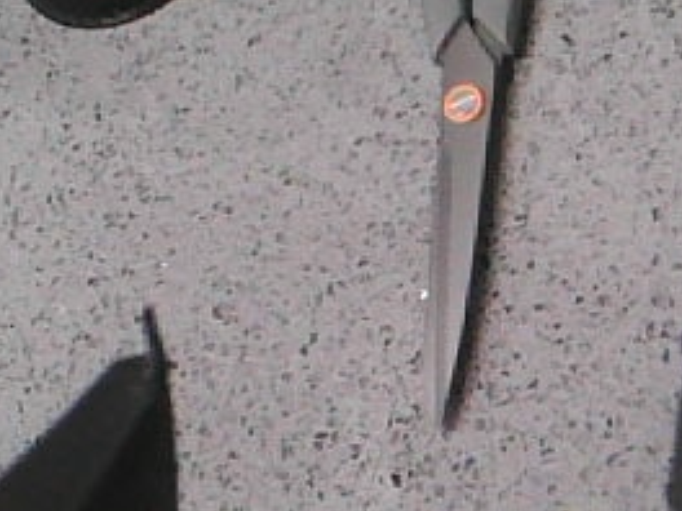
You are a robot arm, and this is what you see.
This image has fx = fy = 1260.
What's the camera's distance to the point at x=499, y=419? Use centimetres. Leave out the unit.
29.9
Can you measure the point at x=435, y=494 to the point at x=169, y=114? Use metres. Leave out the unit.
0.138
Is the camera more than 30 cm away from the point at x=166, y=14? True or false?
true
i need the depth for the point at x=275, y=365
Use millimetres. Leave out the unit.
328
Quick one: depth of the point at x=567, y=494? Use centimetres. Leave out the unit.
28.7
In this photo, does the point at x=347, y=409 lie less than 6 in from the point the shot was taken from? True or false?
false
